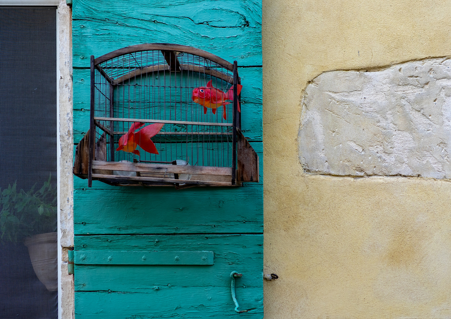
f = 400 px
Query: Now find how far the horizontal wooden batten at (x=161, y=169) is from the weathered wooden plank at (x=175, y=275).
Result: 0.323m
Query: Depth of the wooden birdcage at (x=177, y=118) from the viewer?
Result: 1.033m
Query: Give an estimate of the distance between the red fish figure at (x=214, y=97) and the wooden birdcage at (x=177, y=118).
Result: 0.156m
